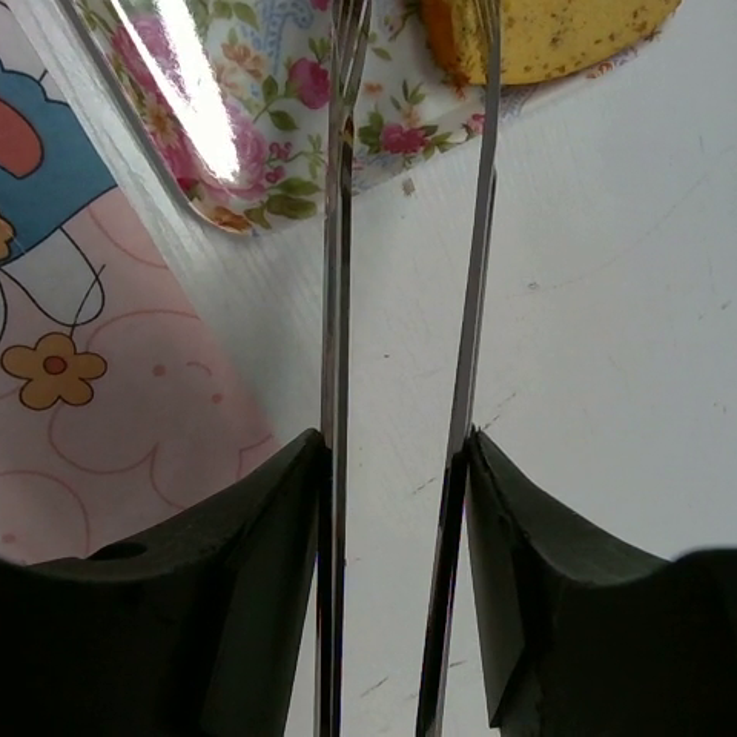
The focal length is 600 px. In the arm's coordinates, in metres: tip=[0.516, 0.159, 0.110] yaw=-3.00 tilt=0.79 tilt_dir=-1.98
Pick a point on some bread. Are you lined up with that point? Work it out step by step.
Bread: pixel (553, 37)
Where the gripper would land if lowered vertically: (292, 370)
Error right in the picture ≈ 0.088 m
Error up in the picture ≈ 0.118 m
Picture right, in the arm's axes = (cos(yaw), sin(yaw)) = (cos(-3.00), sin(-3.00)) = (-0.990, -0.141)
Picture up, in the arm's axes = (-sin(yaw), cos(yaw)) = (0.141, -0.990)
Move = error right * picture right + error up * picture up = 0.088 * (-0.990, -0.141) + 0.118 * (0.141, -0.990) = (-0.070, -0.129) m
Target = tip + move = (0.516, 0.159) + (-0.070, -0.129) = (0.446, 0.030) m
Length of the move = sqrt((-0.070)^2 + (-0.129)^2) = 0.147 m
Lined up (within 0.02 m)? 0.147 >= 0.02, so no
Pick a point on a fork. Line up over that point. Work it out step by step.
Fork: pixel (346, 85)
Where the gripper would land if lowered vertically: (292, 370)
Error right in the picture ≈ 0.021 m
Error up in the picture ≈ 0.100 m
Picture right, in the arm's axes = (cos(yaw), sin(yaw)) = (cos(-3.00), sin(-3.00)) = (-0.990, -0.141)
Picture up, in the arm's axes = (-sin(yaw), cos(yaw)) = (0.141, -0.990)
Move = error right * picture right + error up * picture up = 0.021 * (-0.990, -0.141) + 0.100 * (0.141, -0.990) = (-0.007, -0.102) m
Target = tip + move = (0.516, 0.159) + (-0.007, -0.102) = (0.509, 0.057) m
Length of the move = sqrt((-0.007)^2 + (-0.102)^2) = 0.102 m
Lined up to begin with (within 0.02 m)? 0.102 >= 0.02, so no
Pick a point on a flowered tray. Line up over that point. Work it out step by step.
Flowered tray: pixel (212, 72)
Where the gripper would land if lowered vertically: (292, 370)
Error right in the picture ≈ -0.023 m
Error up in the picture ≈ 0.099 m
Picture right, in the arm's axes = (cos(yaw), sin(yaw)) = (cos(-3.00), sin(-3.00)) = (-0.990, -0.141)
Picture up, in the arm's axes = (-sin(yaw), cos(yaw)) = (0.141, -0.990)
Move = error right * picture right + error up * picture up = -0.023 * (-0.990, -0.141) + 0.099 * (0.141, -0.990) = (0.037, -0.095) m
Target = tip + move = (0.516, 0.159) + (0.037, -0.095) = (0.553, 0.064) m
Length of the move = sqrt(0.037^2 + (-0.095)^2) = 0.102 m
Lined up to begin with (within 0.02 m)? 0.102 >= 0.02, so no
